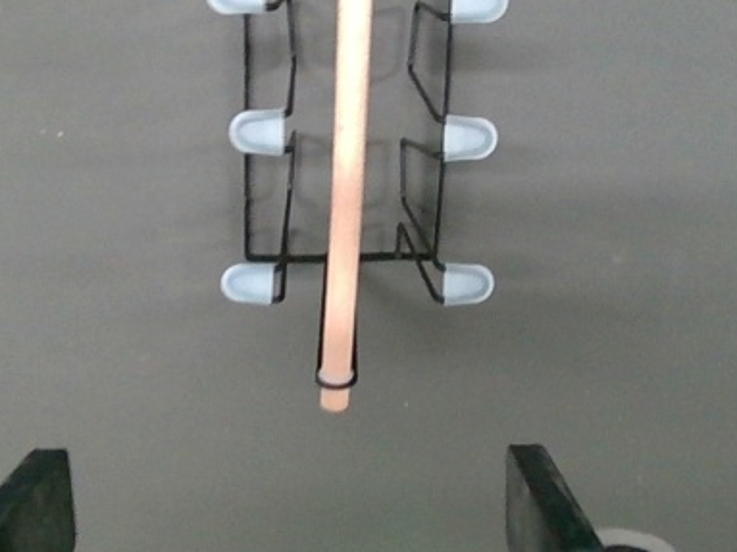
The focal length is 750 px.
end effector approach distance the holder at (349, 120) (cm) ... 16
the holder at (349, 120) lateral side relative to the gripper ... right
